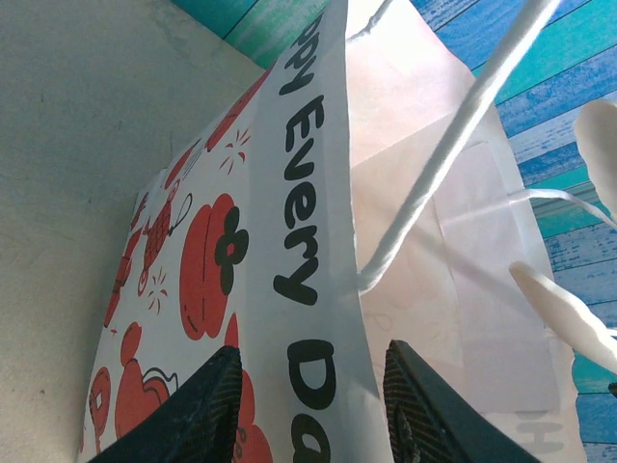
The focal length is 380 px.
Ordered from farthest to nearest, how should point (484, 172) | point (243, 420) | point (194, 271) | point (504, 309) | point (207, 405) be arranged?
point (484, 172)
point (504, 309)
point (194, 271)
point (243, 420)
point (207, 405)

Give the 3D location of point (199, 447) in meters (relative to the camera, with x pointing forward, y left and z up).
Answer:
(0.064, 0.019, -0.037)

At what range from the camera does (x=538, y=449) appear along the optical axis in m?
0.155

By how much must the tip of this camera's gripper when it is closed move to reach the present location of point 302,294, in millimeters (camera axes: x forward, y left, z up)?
(9, 3, 16)

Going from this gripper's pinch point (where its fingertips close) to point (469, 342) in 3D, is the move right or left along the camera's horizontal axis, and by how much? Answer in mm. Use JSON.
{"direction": "right", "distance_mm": 84}

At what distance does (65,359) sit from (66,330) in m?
0.019

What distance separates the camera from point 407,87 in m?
0.211

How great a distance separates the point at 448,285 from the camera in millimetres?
217

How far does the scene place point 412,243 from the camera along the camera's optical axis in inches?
9.19

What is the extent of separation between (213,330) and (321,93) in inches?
3.60

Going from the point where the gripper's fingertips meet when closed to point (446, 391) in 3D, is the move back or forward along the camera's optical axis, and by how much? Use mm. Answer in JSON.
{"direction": "back", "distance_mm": 28}

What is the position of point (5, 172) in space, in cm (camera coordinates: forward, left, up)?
(26.2, 21.5, 4.2)

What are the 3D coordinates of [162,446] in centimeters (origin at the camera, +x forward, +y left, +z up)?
(5.3, 2.1, -3.0)

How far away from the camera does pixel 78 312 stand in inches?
10.60

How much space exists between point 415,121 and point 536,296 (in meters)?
0.123

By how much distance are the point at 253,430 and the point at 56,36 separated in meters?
0.365

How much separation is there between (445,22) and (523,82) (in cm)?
17.6

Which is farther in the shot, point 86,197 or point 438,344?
point 86,197

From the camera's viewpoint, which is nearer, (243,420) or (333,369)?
(333,369)

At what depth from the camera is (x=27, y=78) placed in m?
0.291

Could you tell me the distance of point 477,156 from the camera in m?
0.225

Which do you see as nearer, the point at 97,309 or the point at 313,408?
the point at 313,408

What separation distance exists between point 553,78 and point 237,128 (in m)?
0.586

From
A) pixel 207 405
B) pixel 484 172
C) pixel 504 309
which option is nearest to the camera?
pixel 207 405

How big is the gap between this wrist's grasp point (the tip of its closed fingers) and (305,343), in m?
0.006

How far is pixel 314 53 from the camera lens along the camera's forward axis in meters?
0.129

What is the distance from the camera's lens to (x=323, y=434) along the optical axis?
0.301 feet
